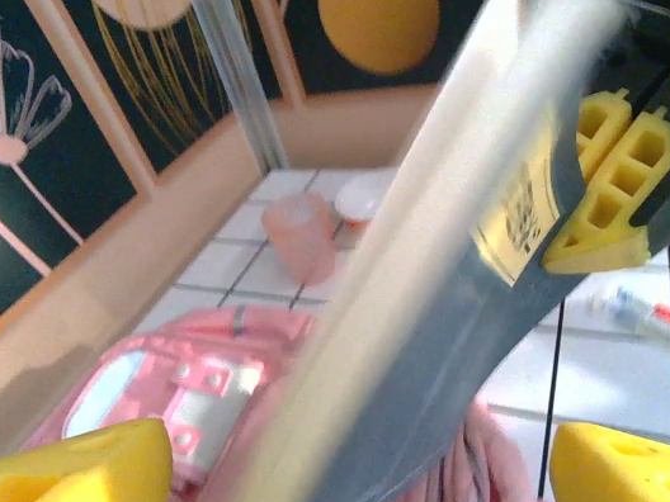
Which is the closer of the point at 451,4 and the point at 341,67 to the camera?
the point at 451,4

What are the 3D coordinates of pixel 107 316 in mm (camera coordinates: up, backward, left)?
(-85, -656, 294)

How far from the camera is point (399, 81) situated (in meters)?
0.762

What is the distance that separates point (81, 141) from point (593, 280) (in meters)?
0.609

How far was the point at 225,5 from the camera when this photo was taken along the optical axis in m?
0.778

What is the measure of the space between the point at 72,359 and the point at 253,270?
9.57 inches

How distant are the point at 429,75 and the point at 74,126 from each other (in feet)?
1.572

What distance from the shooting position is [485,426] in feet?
1.182

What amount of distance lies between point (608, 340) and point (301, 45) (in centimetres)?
60.6

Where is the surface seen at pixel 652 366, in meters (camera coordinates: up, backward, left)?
(-0.102, -0.423, -0.278)

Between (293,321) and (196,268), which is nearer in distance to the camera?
(293,321)

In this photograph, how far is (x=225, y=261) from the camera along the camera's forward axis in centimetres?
71.7

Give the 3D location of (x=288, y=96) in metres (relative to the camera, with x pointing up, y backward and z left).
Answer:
(0.259, -0.854, 0.077)

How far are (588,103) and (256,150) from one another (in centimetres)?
78.5

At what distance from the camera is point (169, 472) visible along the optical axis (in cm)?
9.4

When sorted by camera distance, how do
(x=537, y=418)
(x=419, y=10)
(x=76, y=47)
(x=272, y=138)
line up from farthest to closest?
(x=272, y=138) → (x=419, y=10) → (x=76, y=47) → (x=537, y=418)

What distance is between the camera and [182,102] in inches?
29.94

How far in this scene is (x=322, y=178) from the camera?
83.6 cm

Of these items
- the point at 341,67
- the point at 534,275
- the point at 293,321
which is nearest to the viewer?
the point at 534,275

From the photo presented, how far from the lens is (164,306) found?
2.205ft

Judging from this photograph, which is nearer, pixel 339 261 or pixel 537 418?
pixel 537 418

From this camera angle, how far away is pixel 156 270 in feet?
2.384

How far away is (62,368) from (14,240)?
161 millimetres
